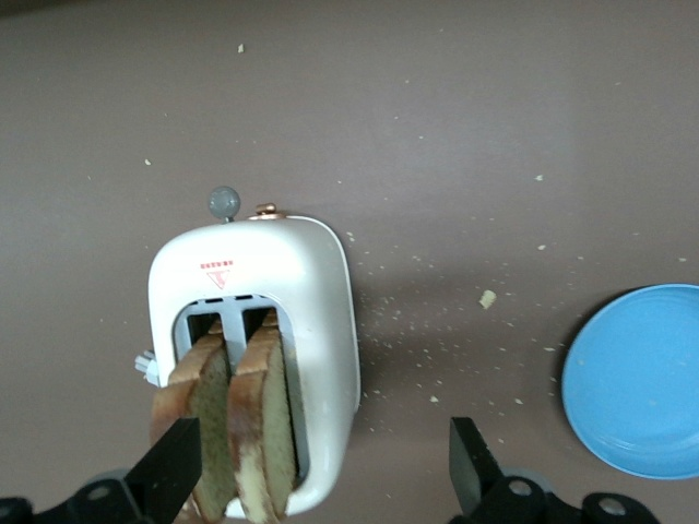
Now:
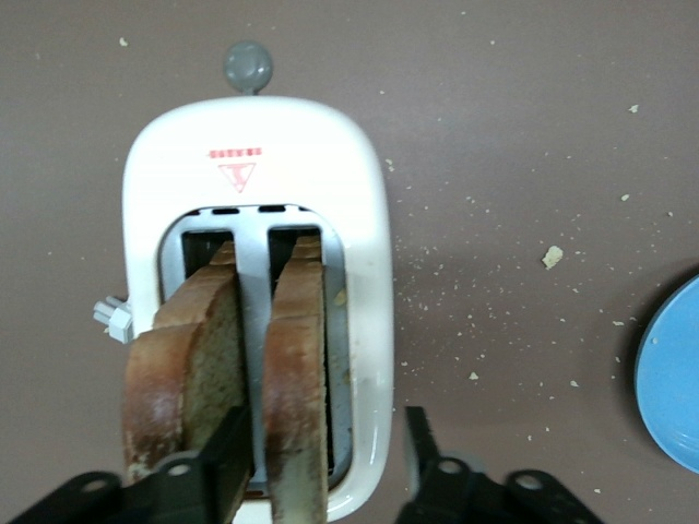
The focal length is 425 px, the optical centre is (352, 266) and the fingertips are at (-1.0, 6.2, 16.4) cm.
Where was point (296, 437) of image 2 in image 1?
[247, 446]
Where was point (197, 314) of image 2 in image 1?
[194, 373]
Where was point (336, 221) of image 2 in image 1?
[285, 303]
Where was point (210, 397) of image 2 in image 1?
[205, 425]
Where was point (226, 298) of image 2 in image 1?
[216, 358]
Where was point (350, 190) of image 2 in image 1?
[291, 282]
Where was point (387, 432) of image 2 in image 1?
[339, 446]
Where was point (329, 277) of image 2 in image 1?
[284, 340]
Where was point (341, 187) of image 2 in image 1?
[285, 281]
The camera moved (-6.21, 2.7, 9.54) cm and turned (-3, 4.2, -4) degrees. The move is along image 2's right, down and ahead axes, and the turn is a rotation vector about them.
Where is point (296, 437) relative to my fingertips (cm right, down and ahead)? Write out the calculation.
In image 1: (247, 446)
Lens distortion: small
With the camera's turn undone = (247, 446) rotated by (3, -4.2, 4) degrees = (204, 415)
Parallax in x = 204 - 296 = -92 px
Pixels from centre = 204 - 352 = -148 px
Depth = (focal length * move right - pixels from centre * move ahead) / parallax = (425 * (-6.21) - (-148) * 9.54) / (-92) = (-2639.25 - (-1411.92)) / (-92) = -1227.33 / (-92) = 13.3 cm
Right of the camera = (x - centre x) * depth / focal length = (296 - 352) * 13.3 / 425 = -1.8 cm
Down from the camera = (y - centre y) * depth / focal length = (437 - 266) * 13.3 / 425 = 5.4 cm
From the fingertips = (right, down, depth) - fingertips = (-1.8, 5.4, 13.3) - (-1.0, 6.2, 16.4) = (-0.8, -0.8, -3.1) cm
Between the fingers? maybe
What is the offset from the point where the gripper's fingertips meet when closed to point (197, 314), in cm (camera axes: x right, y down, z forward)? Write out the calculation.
In image 1: (194, 373)
Lens distortion: small
With the camera's turn undone = (194, 373) rotated by (3, -4.2, 4) degrees = (153, 340)
Parallax in x = 153 - 197 = -44 px
Pixels from centre = 153 - 352 = -199 px
Depth = (focal length * move right - pixels from centre * move ahead) / parallax = (425 * (-6.21) - (-199) * 9.54) / (-44) = (-2639.25 - (-1898.46)) / (-44) = -740.79 / (-44) = 16.8 cm
Right of the camera = (x - centre x) * depth / focal length = (197 - 352) * 16.8 / 425 = -6.1 cm
Down from the camera = (y - centre y) * depth / focal length = (314 - 266) * 16.8 / 425 = 1.9 cm
From the fingertips = (right, down, depth) - fingertips = (-6.1, 1.9, 16.8) - (-1.0, 6.2, 16.4) = (-5.1, -4.3, 0.4) cm
Between the fingers? no
